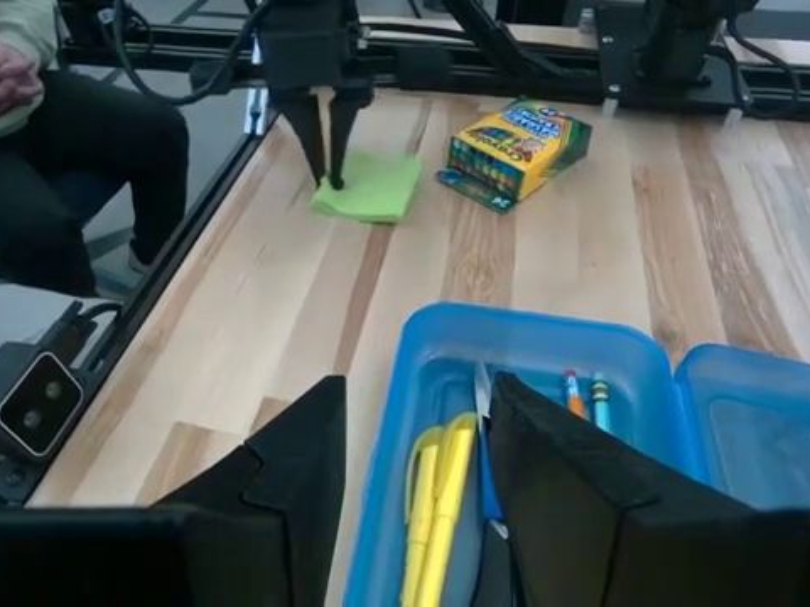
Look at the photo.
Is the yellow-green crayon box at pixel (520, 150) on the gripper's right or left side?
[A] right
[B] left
[A] right
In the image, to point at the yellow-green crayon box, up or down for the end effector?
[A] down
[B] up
[B] up
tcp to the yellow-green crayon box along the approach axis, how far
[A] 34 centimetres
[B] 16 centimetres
[A] 34 centimetres
